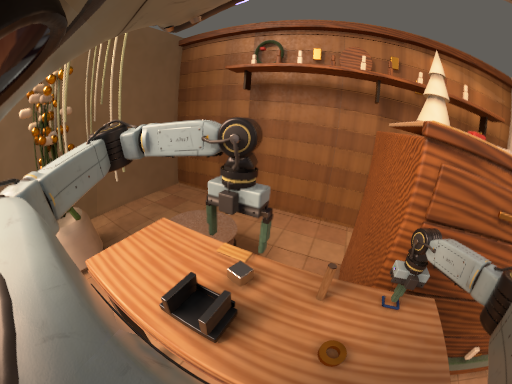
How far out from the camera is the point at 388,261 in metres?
0.570

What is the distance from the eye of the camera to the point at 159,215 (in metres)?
2.452

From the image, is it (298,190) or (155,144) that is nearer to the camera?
(155,144)

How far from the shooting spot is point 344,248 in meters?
2.083

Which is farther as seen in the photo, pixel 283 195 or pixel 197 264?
pixel 283 195

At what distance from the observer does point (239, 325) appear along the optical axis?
1.413 ft

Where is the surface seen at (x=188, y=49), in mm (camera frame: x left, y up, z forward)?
(1137, 2401, 2705)

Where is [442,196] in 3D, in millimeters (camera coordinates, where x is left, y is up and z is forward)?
(-555, -13, 424)

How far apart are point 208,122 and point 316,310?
1.762 ft

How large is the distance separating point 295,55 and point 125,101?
234.2cm

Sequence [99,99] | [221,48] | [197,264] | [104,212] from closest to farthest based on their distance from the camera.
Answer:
[197,264], [99,99], [104,212], [221,48]

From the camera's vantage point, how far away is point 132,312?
0.405 m

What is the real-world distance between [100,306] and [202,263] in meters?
0.648

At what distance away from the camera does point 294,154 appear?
100.93 inches

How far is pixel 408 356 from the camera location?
290mm

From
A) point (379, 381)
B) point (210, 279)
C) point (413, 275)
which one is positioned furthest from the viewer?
point (210, 279)

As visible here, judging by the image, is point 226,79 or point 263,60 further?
point 226,79

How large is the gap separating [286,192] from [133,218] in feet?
6.871

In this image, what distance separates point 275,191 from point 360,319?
242.4 centimetres

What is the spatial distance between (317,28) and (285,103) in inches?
43.47

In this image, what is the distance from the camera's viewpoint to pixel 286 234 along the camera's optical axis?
7.590 ft

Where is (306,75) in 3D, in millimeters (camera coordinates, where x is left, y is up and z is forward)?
(-623, 1437, 2170)

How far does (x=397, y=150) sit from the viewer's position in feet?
2.333
